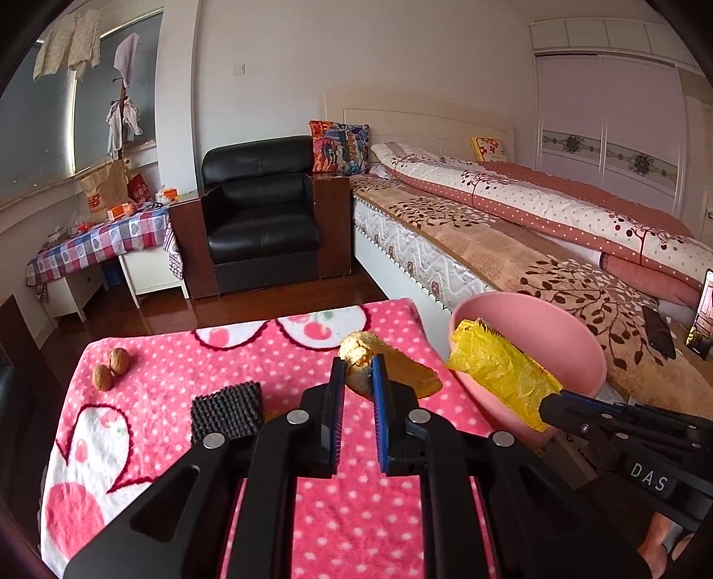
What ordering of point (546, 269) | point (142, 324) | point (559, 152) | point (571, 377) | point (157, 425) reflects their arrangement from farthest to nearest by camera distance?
point (559, 152), point (142, 324), point (546, 269), point (571, 377), point (157, 425)

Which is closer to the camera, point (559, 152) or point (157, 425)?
point (157, 425)

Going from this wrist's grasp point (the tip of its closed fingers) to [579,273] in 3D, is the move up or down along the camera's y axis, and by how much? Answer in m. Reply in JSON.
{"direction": "up", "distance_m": 0.078}

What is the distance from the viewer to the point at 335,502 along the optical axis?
0.17 meters

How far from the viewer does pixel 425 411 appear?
8.1 cm

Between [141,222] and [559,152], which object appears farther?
[559,152]

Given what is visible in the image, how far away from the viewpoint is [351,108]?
156.9 cm

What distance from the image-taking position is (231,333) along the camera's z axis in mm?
331

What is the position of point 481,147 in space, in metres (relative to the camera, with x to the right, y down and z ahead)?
(1.011, -1.201, 1.854)

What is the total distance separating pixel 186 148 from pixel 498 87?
2.67 m

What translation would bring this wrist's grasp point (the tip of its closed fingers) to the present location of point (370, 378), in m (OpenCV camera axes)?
(0.006, 0.003, -0.011)

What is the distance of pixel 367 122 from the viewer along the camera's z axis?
1639mm

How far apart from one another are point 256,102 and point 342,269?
1.32 m

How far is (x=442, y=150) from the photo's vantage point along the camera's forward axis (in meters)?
1.87

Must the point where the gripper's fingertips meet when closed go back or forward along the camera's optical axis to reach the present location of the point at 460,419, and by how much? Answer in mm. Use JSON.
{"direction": "forward", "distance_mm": 97}

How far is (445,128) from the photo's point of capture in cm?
180.2

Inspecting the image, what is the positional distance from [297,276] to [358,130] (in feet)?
3.43

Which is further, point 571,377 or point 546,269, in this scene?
point 546,269

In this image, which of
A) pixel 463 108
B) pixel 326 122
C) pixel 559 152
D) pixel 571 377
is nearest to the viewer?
pixel 571 377

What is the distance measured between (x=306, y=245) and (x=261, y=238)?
22.6 cm

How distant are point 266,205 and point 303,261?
0.48 meters

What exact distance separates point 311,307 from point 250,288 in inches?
14.15

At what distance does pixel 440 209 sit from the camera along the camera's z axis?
880 millimetres

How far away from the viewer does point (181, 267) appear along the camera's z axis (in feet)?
3.77

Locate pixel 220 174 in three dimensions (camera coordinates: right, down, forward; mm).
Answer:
(-870, -756, 1473)

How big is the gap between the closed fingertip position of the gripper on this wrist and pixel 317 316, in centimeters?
23.7

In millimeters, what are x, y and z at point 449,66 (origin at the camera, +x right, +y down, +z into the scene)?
(761, -1886, 1596)
